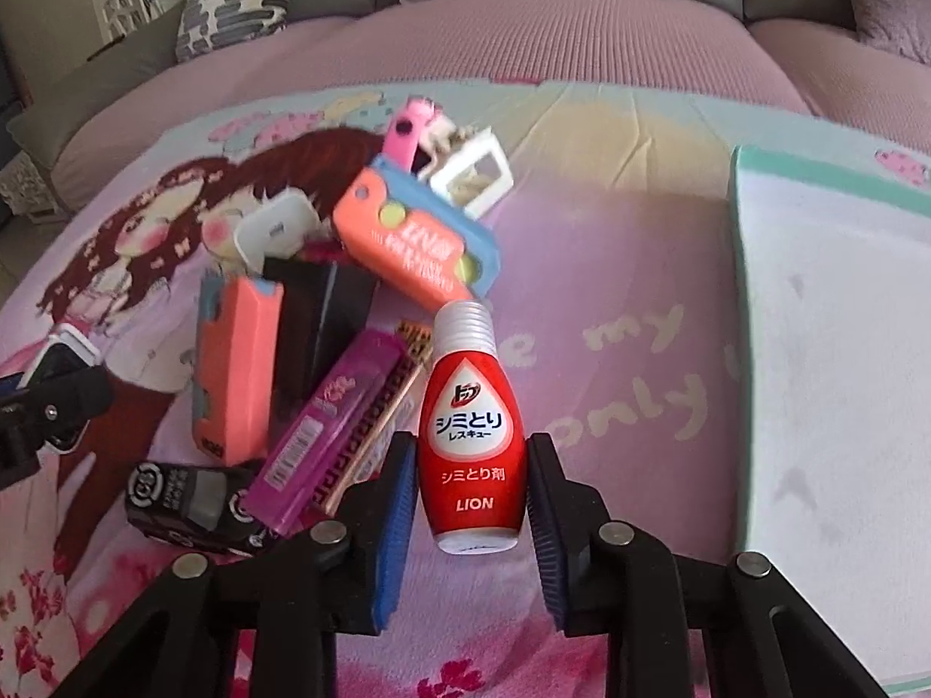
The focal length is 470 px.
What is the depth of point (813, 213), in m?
0.19
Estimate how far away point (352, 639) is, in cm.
11.8
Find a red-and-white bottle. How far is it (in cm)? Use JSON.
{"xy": [471, 433], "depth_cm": 10.6}
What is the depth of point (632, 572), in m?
0.07
